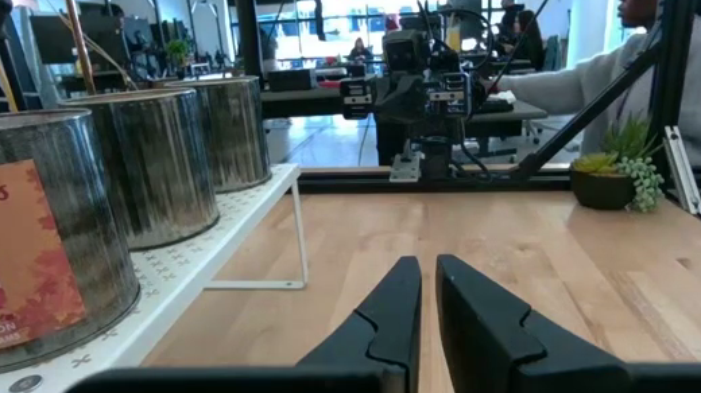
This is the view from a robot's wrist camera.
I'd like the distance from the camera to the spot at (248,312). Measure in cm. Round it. Looks like 45 cm.
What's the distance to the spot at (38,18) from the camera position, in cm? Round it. Roughly 383 cm.
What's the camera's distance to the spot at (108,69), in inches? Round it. 153 in or so.
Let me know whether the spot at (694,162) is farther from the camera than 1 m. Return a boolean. False
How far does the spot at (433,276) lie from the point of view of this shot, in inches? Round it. 19 in.
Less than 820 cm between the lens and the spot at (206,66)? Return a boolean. True
